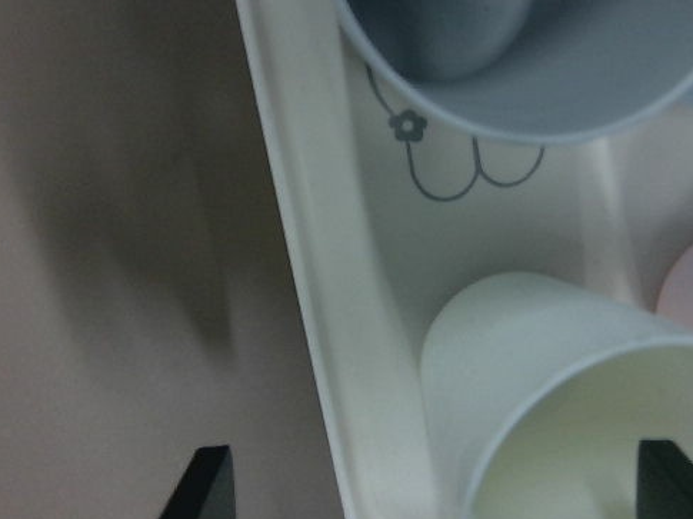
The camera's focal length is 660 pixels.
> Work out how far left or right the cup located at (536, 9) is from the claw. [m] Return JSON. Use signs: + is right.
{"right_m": 0.029}
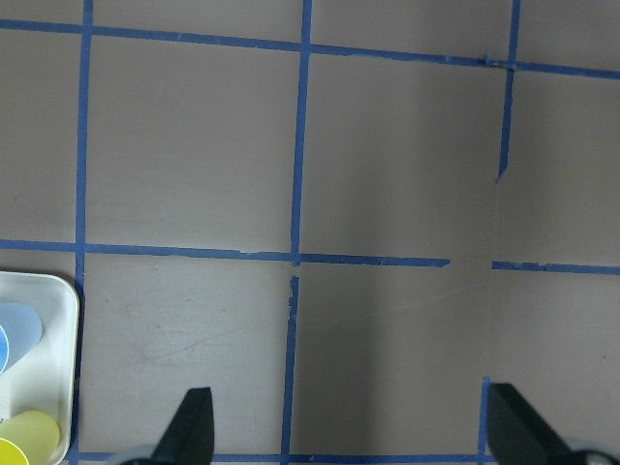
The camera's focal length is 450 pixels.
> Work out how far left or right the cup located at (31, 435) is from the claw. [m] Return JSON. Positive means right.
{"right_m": -0.303}
